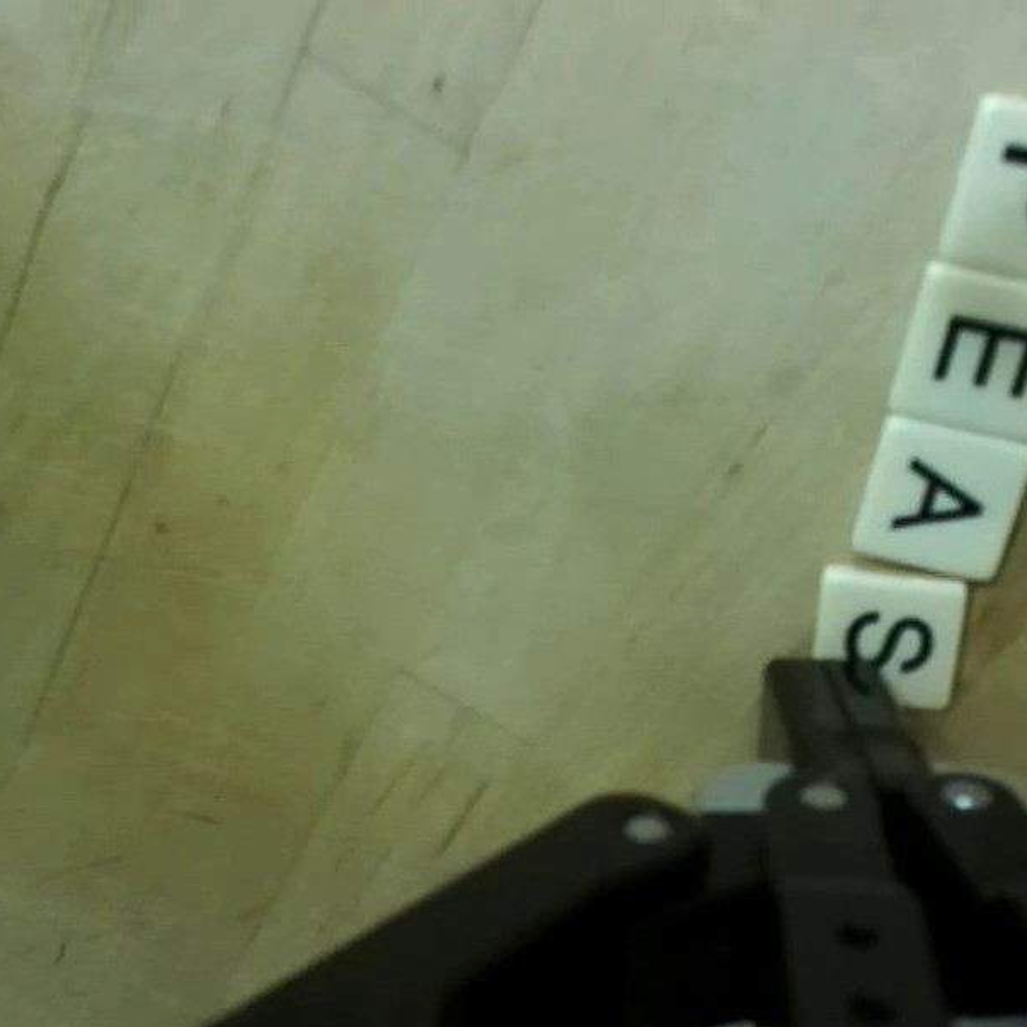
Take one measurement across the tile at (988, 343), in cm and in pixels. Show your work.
Real span ≈ 1.8 cm
Edge pixels: (967, 428), (1005, 277)
Span in pixels = √((1005 − 967)² + (428 − 277)²) = 156 px
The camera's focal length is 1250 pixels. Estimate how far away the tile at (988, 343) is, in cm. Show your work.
Distance = focal length × real span ÷ span in pixels = 1250 × 1.8 ÷ 156 = 14.4 cm
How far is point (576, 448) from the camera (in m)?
0.167
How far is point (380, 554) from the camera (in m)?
0.178
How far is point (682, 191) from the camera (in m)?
0.152
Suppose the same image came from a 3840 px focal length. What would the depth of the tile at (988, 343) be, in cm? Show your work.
Distance = focal length × real span ÷ span in pixels = 3840 × 1.8 ÷ 156 = 44.3 cm
